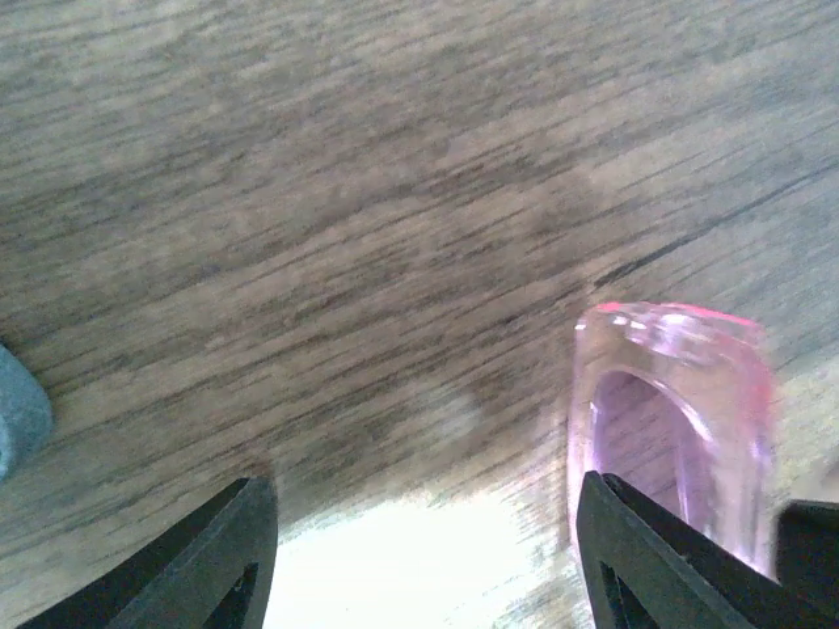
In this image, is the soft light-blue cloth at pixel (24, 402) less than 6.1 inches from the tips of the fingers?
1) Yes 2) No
1)
